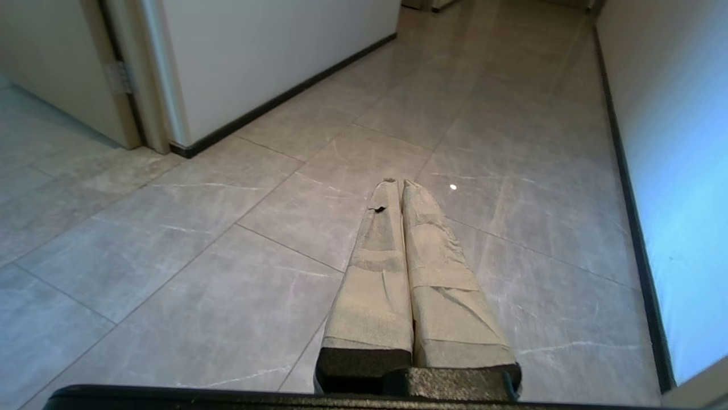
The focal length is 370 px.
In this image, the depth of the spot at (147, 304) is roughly 0.89 meters.
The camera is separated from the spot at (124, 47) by 1.13 meters.
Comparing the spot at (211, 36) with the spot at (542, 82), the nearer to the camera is the spot at (211, 36).
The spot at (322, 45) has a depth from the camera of 1.91 meters.
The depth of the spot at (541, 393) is 0.84 meters.
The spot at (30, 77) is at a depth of 1.43 meters.
